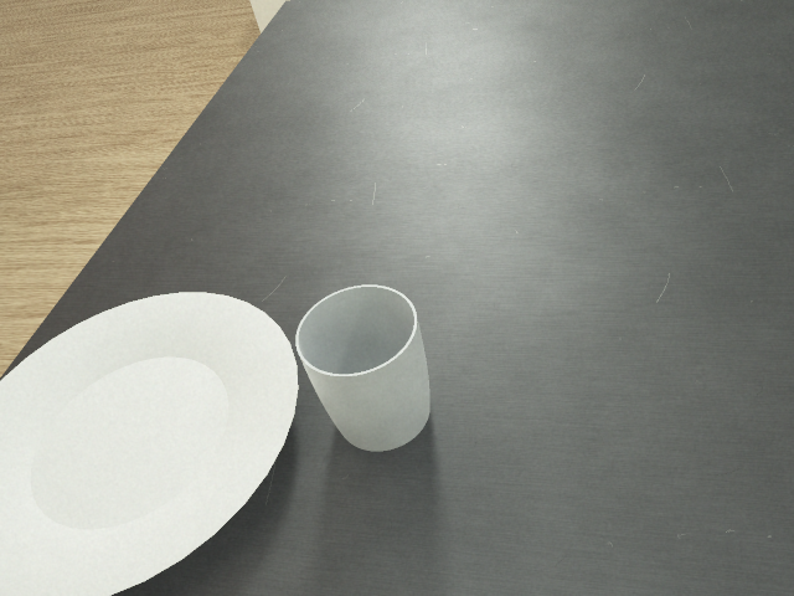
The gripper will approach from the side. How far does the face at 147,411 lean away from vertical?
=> 90°
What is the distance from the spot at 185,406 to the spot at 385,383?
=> 4.6 inches
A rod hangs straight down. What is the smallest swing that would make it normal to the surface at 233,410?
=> 25°
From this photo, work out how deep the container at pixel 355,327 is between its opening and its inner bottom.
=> 2.0 inches
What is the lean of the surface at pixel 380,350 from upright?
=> 5°
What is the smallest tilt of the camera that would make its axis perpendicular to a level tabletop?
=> 47°
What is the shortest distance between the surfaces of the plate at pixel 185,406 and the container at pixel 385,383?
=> 0.5 inches
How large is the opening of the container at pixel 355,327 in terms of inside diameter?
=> 1.8 inches
